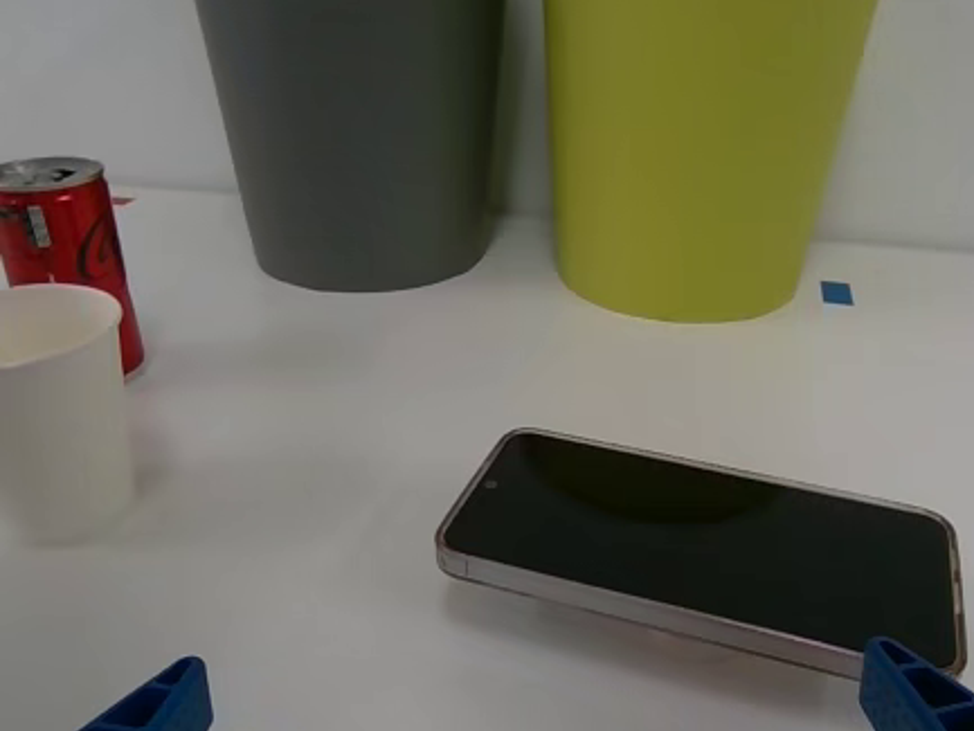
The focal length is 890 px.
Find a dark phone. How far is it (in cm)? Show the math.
Pixel: (702, 547)
Edge pixels: (455, 502), (963, 610)
Size in pixels = √((963 − 455)² + (610 − 502)²) = 519 px
Actual size ≈ 16.3 cm
Depth = focal length × actual size ÷ size in pixels = 890 × 16.3 ÷ 519 = 28.0 cm
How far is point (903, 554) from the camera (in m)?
0.283
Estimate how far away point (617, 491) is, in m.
0.309
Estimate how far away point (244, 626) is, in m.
0.302
